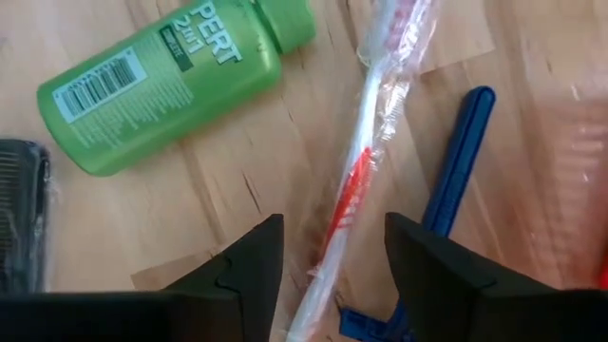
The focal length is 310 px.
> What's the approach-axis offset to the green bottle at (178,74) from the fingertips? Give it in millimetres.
About 7 millimetres along the axis.
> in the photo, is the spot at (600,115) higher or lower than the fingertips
The spot at (600,115) is higher in the photo.
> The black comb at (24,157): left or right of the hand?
From what I can see, left.
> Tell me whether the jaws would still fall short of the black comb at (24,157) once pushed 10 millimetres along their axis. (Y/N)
Y
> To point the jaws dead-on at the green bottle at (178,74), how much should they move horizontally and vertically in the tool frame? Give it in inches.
Move 2.1 inches left and 2.0 inches up.
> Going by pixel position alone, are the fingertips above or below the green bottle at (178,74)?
In the image, the fingertips are below the green bottle at (178,74).
